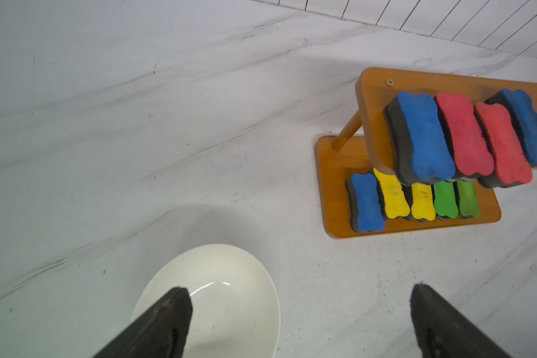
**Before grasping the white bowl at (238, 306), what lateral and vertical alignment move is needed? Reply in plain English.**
6.0 centimetres left and 15.6 centimetres down to line up with the white bowl at (238, 306).

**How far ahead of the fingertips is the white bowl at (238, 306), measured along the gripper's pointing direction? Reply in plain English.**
9.7 centimetres in the pointing direction.

